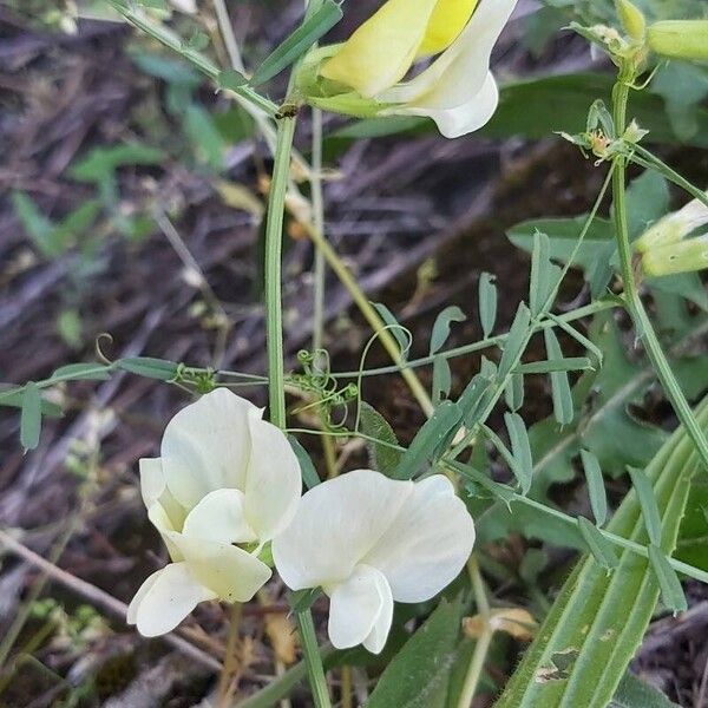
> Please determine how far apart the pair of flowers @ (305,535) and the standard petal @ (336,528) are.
4 mm
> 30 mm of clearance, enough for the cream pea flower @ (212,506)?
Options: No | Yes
Yes
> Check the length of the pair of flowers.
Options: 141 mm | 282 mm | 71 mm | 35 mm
35 mm
